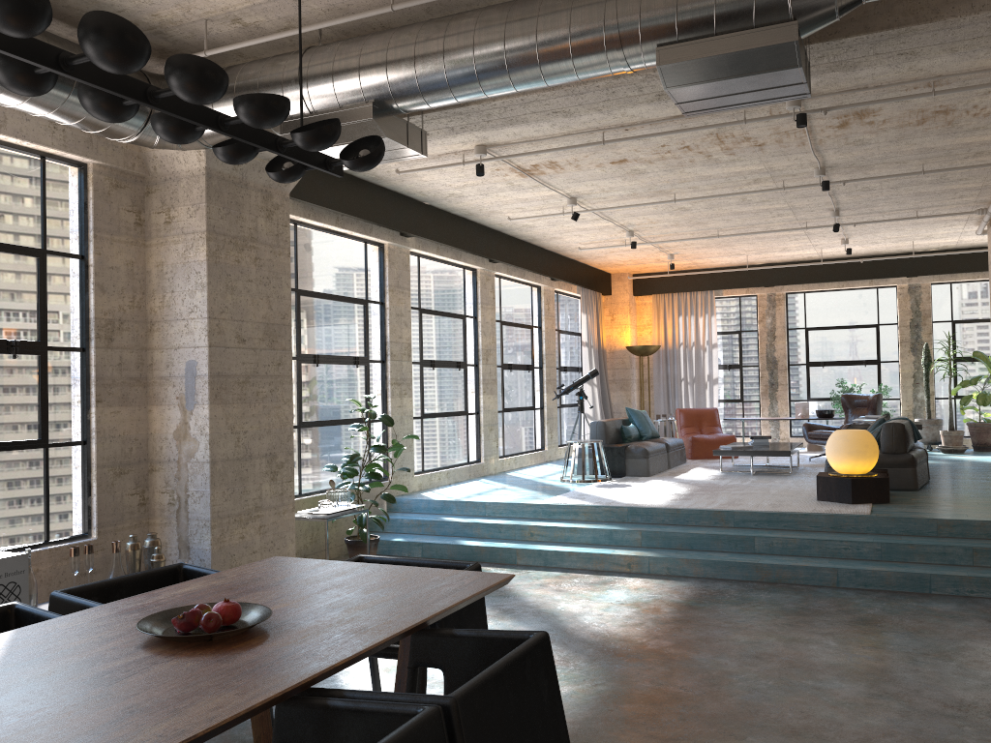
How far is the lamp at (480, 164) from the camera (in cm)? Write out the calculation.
Endpoints: (480, 144), (480, 177)
True size: about 28.4 cm
Size in the image = 177 - 144 = 33 px
Focal length: about 860 px
Depth = focal length * true size / size in the image = 860 * 28.4 / 33 = 740.1 cm
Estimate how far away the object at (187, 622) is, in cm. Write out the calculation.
Endpoints: (175, 628), (202, 612)
True size: about 10.6 cm
Size in the image = sqrt((202 - 175)^2 + (628 - 612)^2) = 31 px
Depth = focal length * true size / size in the image = 860 * 10.6 / 31 = 294.1 cm
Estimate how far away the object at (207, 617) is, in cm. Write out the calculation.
Endpoints: (173, 625), (241, 609)
True size: about 23.9 cm
Size in the image = sqrt((241 - 173)^2 + (625 - 609)^2) = 70 px
Depth = focal length * true size / size in the image = 860 * 23.9 / 70 = 293.6 cm
